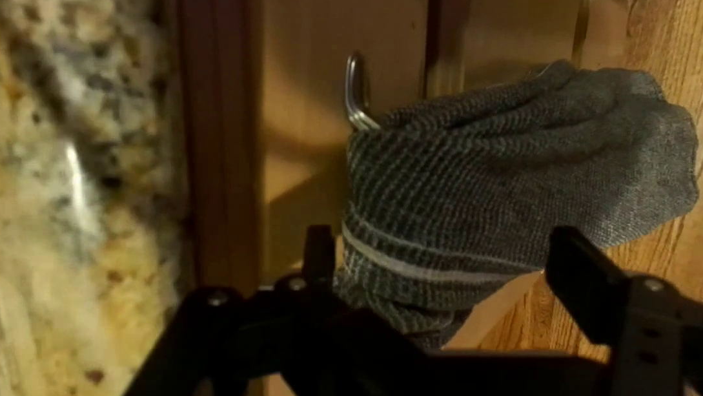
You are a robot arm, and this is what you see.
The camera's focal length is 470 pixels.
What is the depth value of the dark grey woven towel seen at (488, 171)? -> ~19.9 cm
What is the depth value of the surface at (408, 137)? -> ~17.7 cm
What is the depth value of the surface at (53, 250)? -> ~9.7 cm
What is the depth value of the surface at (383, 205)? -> ~17.9 cm
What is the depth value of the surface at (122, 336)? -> ~10.3 cm
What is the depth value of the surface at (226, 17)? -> ~13.4 cm
